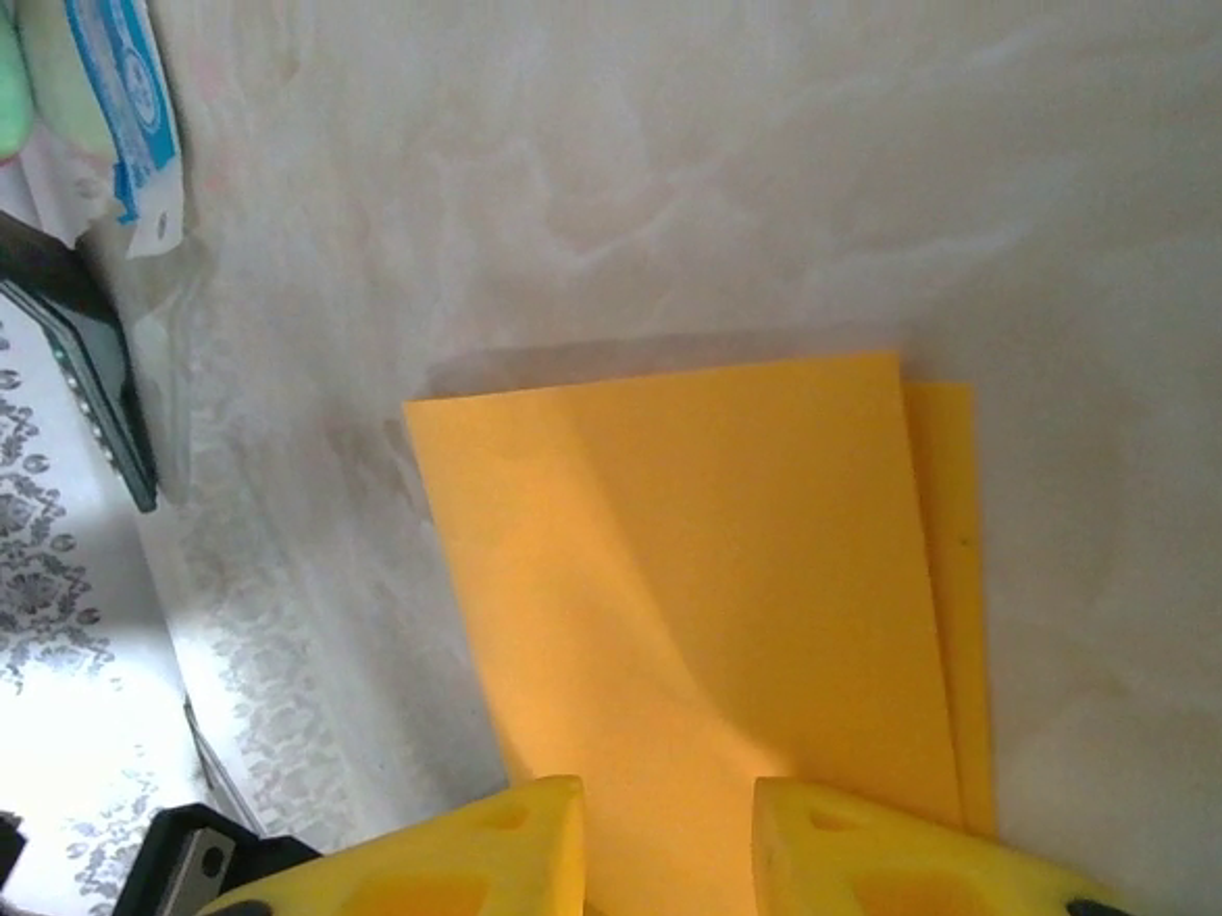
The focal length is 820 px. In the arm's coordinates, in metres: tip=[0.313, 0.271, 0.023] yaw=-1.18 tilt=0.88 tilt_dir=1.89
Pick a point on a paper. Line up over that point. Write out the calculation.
Paper: pixel (688, 552)
Spot straight below the gripper: (746, 772)
Offset right in the image ~ -0.010 m
Offset up in the image ~ 0.027 m
Image right, in the arm's axes = (cos(yaw), sin(yaw)) = (cos(-1.18), sin(-1.18)) = (0.381, -0.925)
Image up, in the arm's axes = (-sin(yaw), cos(yaw)) = (0.925, 0.381)
Move = offset right * image right + offset up * image up = -0.010 * (0.381, -0.925) + 0.027 * (0.925, 0.381) = (0.021, 0.020) m
New position = tip + move = (0.313, 0.271) + (0.021, 0.020) = (0.334, 0.291) m
Distance to move = sqrt(0.021**2 + 0.020**2) = 0.029 m
Lined up to begin with (within 0.02 m)? 0.029 >= 0.02, so no
